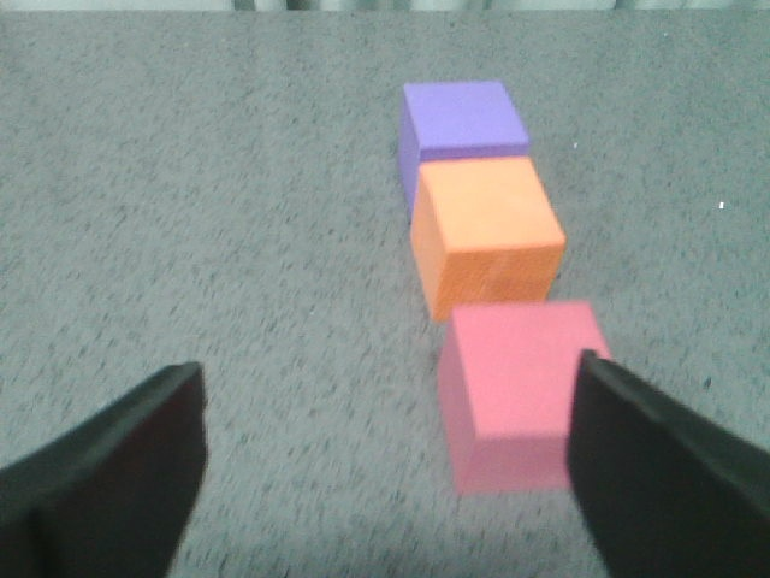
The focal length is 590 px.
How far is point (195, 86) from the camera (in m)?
0.444
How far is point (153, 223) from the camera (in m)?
0.349
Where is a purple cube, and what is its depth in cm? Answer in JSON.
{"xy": [450, 119], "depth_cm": 33.3}
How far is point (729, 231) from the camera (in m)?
0.368
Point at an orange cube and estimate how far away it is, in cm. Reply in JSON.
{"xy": [487, 235], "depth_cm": 27.3}
